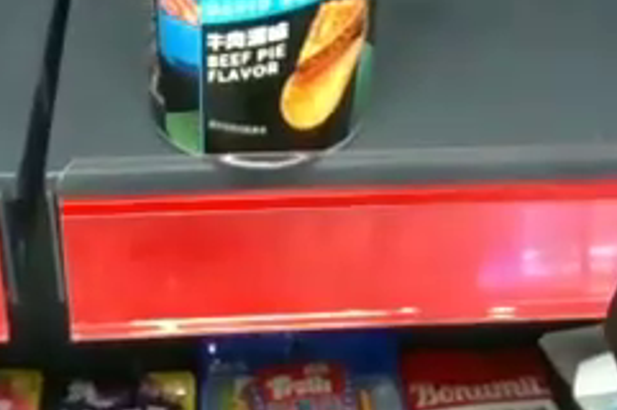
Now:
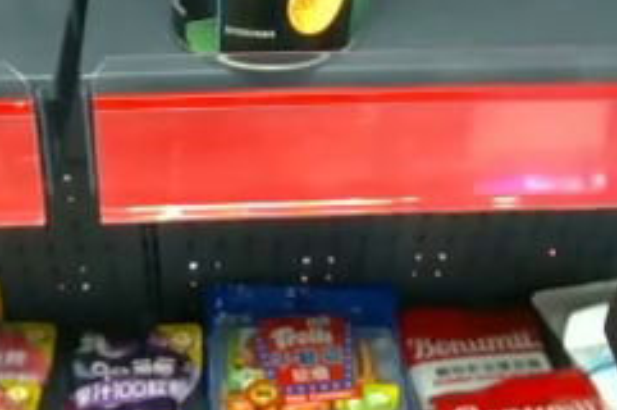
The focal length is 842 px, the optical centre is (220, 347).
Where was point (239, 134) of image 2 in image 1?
[225, 241]
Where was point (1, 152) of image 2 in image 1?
out of view
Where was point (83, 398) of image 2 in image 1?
out of view
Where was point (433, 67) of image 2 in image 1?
[445, 164]
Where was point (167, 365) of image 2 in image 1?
out of view
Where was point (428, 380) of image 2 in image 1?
out of view
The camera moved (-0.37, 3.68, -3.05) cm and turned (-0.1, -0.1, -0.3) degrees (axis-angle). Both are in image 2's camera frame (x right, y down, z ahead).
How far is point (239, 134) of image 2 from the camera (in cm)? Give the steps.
Match in image 1: (225, 241)
Lens distortion: small
Corrected for the turn = (225, 241) rotated by (0.1, 0.1, 0.3) degrees = (227, 240)
Disparity in y = 240 - 134 = 106 px
Pixels from centre = 240 - 347 = -107 px
Depth = (focal length * move down - pixels from centre * move ahead) / disparity = (842 * 3.68 - (-107) * (-3.05)) / 106 = (3098.56 - 326.35) / 106 = 2772.21 / 106 = 26.2 cm
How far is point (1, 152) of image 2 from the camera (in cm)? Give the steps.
Match in image 1: out of view, so can't triangulate
Depth ≈ 26.6 cm
